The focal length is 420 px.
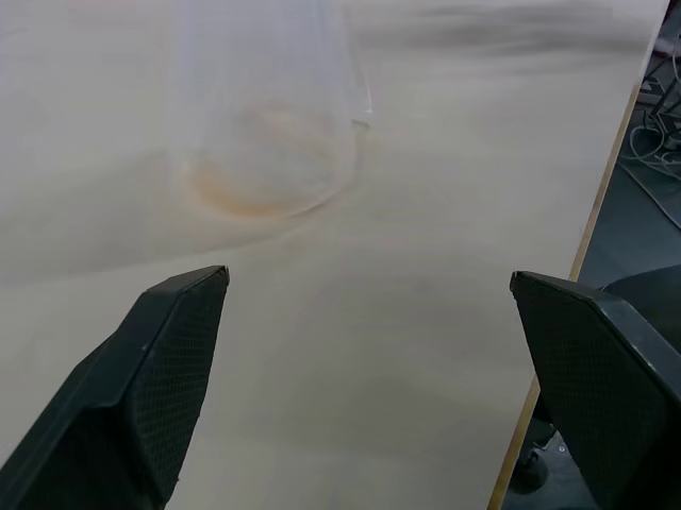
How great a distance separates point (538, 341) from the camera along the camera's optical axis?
90 millimetres

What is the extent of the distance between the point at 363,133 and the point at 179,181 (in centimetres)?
10.0

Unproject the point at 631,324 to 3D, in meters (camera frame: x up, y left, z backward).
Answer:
(-0.012, -0.048, -0.068)

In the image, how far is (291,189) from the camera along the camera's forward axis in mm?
197

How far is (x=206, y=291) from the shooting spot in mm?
87

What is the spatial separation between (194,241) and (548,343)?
0.137 meters

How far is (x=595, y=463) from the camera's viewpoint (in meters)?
0.070

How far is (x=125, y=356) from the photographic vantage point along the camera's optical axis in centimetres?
6.2

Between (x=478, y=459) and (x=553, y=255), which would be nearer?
(x=478, y=459)

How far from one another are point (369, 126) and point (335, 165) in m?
0.040

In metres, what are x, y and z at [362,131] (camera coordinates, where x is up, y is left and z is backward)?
(0.069, -0.014, -0.231)

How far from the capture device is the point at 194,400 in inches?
3.05

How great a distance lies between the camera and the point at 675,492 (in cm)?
5.8

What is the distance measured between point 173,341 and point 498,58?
1.041 ft

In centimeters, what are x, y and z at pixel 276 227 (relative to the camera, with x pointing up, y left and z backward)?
(1.2, 2.6, -18.0)

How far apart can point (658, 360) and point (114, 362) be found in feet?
0.264

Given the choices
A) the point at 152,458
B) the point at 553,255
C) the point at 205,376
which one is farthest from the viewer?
the point at 553,255

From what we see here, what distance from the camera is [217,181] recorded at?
0.199 metres

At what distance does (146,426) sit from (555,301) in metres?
0.077

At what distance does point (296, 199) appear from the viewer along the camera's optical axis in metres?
0.193

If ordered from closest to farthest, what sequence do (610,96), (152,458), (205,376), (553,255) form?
(152,458)
(205,376)
(553,255)
(610,96)

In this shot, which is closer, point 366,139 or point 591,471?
point 591,471
